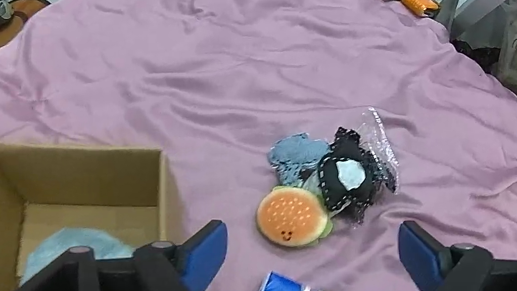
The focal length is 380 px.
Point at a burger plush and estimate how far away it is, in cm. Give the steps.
Pixel: (290, 217)
Edge pixels: (256, 213), (331, 221)
Apparent size = √((331 - 256)² + (221 - 213)²) = 75 px
Real size ≈ 6.4 cm
Depth = focal length · real size / apparent size = 380 · 6.4 / 75 = 32.4 cm
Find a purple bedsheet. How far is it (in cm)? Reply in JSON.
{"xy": [217, 63], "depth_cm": 40.9}
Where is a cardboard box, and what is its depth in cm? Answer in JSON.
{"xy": [65, 174], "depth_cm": 24.0}
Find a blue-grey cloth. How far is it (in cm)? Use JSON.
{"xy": [293, 154], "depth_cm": 35.7}
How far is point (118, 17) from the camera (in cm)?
39.9
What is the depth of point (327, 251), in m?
0.323
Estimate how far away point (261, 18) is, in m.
0.468
